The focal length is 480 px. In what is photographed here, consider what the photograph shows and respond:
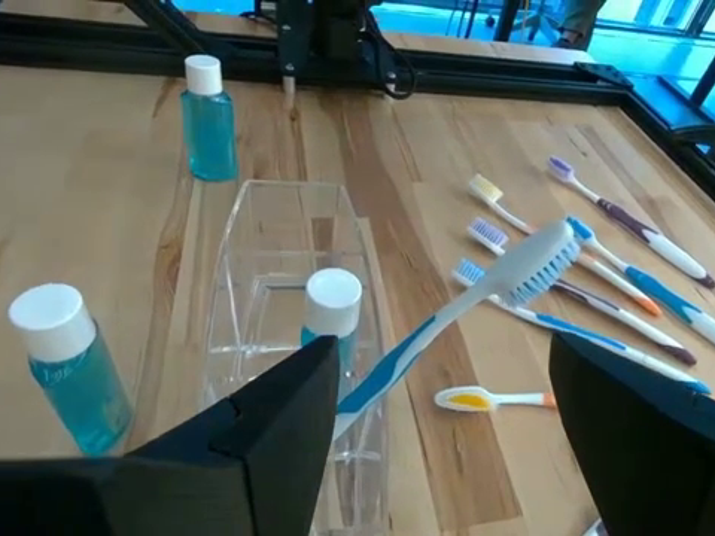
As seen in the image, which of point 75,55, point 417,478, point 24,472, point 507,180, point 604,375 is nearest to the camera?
point 24,472

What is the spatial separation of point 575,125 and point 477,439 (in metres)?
0.423

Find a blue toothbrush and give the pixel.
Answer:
[434, 325]

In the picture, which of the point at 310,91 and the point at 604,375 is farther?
the point at 310,91

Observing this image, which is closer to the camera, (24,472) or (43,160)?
(24,472)

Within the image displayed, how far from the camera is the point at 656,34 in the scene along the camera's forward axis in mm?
3319

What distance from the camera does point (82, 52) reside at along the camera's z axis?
1.588 feet

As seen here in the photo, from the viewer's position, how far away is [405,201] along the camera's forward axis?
15.70 inches

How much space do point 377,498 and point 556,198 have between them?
31.2 cm

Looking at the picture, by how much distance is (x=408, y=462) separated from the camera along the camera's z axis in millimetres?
244

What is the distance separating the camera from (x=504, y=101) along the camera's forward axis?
555 millimetres

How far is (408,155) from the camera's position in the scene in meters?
0.449

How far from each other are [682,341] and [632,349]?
1.95 inches

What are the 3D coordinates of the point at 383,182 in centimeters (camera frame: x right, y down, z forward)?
(2.4, -7.3, 41.4)

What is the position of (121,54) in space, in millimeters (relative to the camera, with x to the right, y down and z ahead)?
(-226, -206, 488)

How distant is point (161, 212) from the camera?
1.180 feet

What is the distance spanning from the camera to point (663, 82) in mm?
2901

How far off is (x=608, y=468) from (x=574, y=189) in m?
0.408
